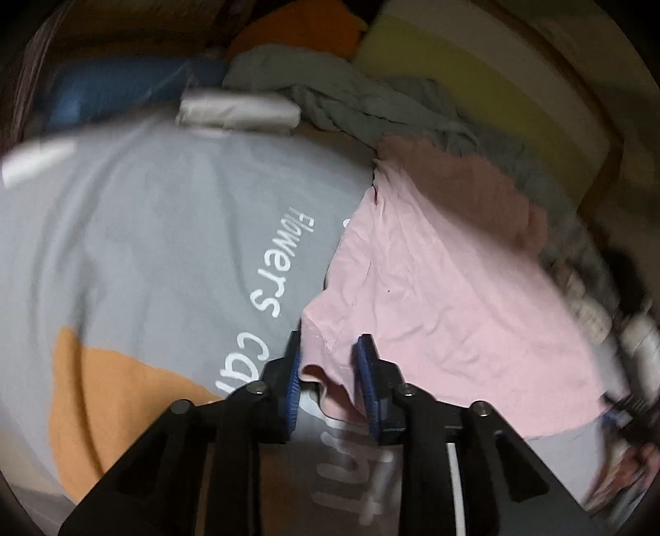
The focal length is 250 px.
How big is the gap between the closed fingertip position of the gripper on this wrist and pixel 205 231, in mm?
93

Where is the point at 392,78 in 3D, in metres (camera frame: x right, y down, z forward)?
(0.245, -0.748, 0.727)

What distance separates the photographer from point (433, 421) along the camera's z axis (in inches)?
2.42

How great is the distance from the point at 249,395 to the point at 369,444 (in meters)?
0.055

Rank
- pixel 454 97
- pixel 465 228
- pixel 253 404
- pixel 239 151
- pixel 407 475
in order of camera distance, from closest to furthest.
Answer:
pixel 407 475, pixel 253 404, pixel 239 151, pixel 465 228, pixel 454 97

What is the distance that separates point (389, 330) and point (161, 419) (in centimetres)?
11.6

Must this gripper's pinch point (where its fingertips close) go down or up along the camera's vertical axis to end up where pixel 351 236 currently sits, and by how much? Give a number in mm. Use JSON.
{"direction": "up", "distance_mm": 63}

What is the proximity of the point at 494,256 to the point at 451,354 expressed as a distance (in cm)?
25.2

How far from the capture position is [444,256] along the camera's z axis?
0.227 metres

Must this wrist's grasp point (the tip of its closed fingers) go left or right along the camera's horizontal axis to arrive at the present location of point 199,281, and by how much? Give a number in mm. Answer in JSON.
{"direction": "left", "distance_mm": 61}

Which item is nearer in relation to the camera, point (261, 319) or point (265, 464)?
point (265, 464)

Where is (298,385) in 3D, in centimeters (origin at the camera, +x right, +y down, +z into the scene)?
(-1.1, 4.2, 9.0)

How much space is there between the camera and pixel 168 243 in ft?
0.384

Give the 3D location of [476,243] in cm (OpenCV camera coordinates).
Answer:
(20.7, -4.4, 30.9)

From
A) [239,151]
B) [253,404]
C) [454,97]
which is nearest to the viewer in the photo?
[253,404]

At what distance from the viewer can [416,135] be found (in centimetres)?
53.7

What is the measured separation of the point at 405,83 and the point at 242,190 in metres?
0.902

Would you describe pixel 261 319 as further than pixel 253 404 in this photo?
Yes

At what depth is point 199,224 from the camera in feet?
0.446

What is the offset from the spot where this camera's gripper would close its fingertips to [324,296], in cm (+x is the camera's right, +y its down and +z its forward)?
(-0.2, -2.4, 0.2)

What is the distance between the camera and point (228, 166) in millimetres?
202

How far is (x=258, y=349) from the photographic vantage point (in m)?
0.099

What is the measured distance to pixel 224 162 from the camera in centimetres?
20.7

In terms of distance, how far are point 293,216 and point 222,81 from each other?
20.75 inches

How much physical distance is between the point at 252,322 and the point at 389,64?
1.111 m

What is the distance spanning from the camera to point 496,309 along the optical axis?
20.2cm
